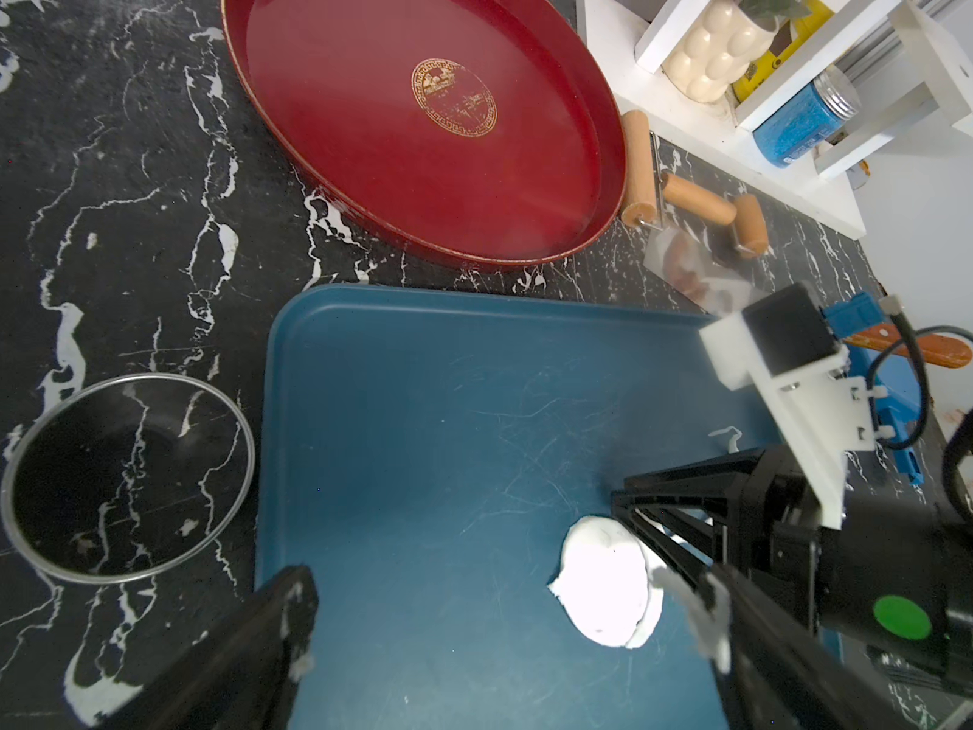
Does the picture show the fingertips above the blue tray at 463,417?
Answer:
no
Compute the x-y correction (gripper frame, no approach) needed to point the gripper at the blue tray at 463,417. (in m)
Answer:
left 0.027 m, then down 0.049 m
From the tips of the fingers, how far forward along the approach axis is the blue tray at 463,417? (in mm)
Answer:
135 mm
